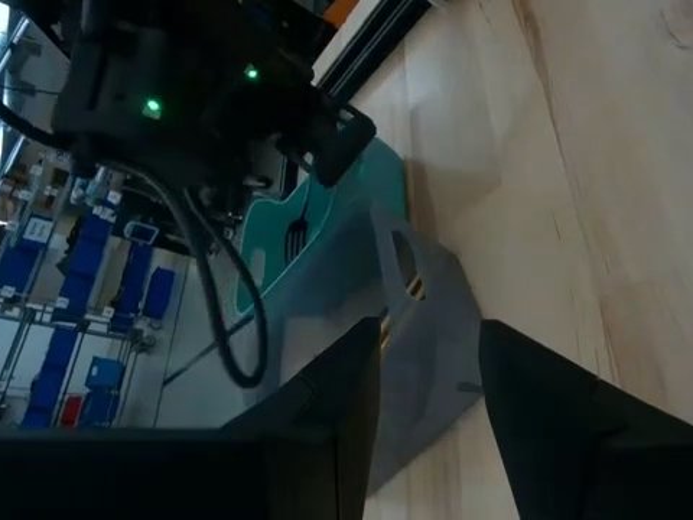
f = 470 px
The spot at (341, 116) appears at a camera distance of 12.2 in.
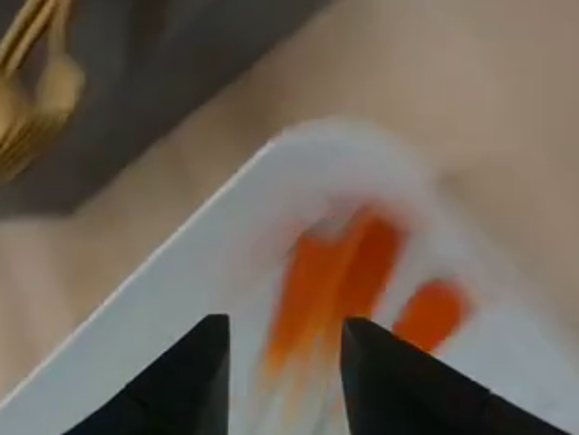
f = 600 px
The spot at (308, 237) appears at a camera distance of 8.3 in.
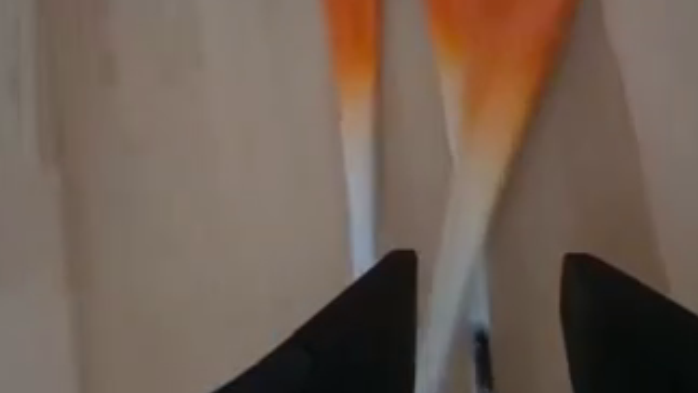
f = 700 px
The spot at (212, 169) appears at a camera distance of 6.6 in.
